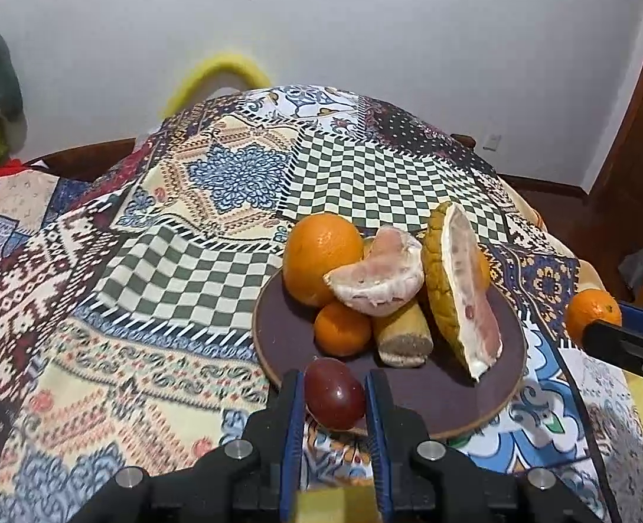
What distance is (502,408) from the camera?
0.185 m

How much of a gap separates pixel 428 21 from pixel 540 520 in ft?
5.091

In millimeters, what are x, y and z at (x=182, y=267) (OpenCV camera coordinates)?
(-115, 4, 285)

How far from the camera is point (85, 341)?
199 mm

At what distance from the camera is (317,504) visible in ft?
0.445

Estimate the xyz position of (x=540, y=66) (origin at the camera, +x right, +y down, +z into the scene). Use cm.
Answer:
(102.3, -95.9, 132.4)

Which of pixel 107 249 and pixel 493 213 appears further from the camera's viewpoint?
pixel 493 213

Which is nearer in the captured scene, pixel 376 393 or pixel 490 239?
pixel 376 393

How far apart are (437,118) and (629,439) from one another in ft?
5.063

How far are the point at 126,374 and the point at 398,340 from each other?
17.0 cm

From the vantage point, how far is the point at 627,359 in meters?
0.112

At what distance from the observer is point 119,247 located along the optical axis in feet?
0.944

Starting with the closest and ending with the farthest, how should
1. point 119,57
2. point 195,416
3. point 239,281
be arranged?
point 195,416, point 239,281, point 119,57

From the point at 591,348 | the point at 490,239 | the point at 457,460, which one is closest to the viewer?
the point at 457,460

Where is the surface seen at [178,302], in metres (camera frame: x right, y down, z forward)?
(-0.106, 0.029, 0.253)

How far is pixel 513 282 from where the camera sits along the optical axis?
310 millimetres

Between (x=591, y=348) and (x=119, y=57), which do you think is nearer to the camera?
(x=591, y=348)

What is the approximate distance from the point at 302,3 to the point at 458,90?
764mm

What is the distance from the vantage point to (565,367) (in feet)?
0.751

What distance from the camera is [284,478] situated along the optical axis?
0.070m

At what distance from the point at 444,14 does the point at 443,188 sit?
119.4 centimetres

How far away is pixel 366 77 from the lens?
1313 millimetres

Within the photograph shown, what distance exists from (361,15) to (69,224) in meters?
1.280
